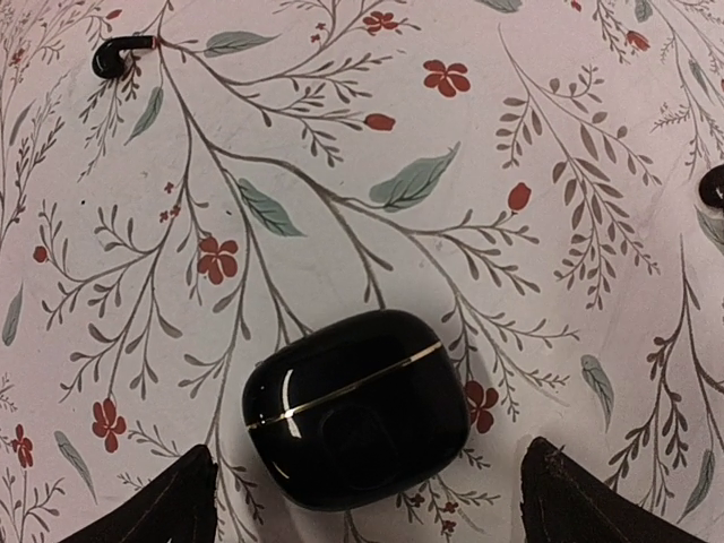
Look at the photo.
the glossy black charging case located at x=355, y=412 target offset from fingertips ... 0.003 metres left, 0.025 metres up and 0.003 metres back
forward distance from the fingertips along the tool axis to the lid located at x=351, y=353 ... 0.007 metres
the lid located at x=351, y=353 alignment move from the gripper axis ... 0.004 metres left and 0.034 metres up
